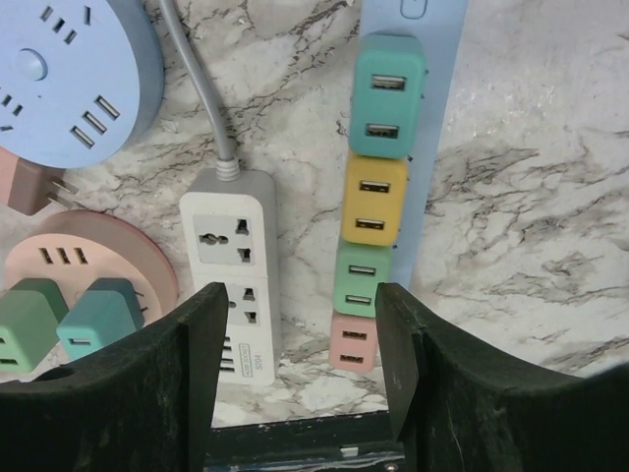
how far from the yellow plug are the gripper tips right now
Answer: 5.8 centimetres
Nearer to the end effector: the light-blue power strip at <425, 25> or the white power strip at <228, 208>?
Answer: The white power strip
